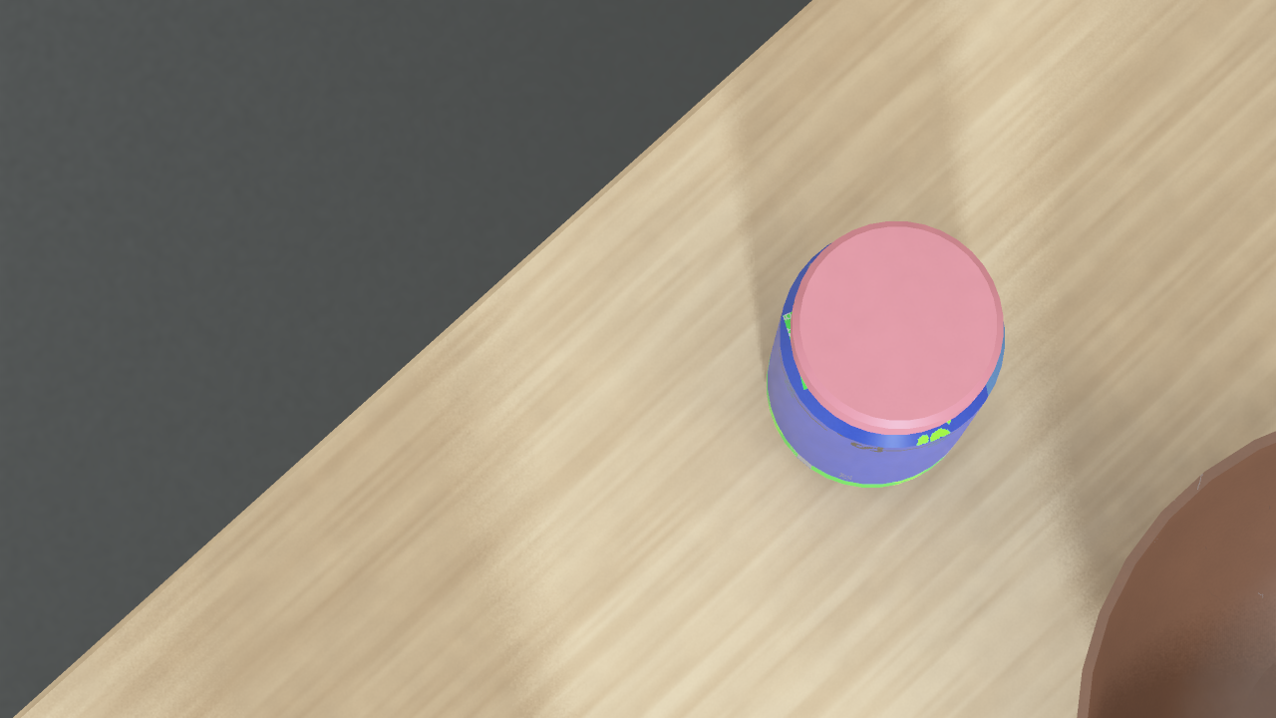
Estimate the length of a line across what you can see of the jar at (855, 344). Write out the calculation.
Actual size ≈ 6.3 cm
Edges: (780, 319), (991, 390)
Size in the image = √((991 - 780)² + (390 - 319)²) = 223 px
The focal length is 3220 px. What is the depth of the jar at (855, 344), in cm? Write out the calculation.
Depth = focal length × actual size / size in the image = 3220 × 6.3 / 223 = 91.0 cm
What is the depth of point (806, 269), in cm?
89.5
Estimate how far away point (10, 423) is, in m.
1.64
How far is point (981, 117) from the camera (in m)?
0.99
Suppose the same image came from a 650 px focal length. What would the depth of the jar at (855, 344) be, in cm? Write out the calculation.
Depth = focal length × actual size / size in the image = 650 × 6.3 / 223 = 18.4 cm
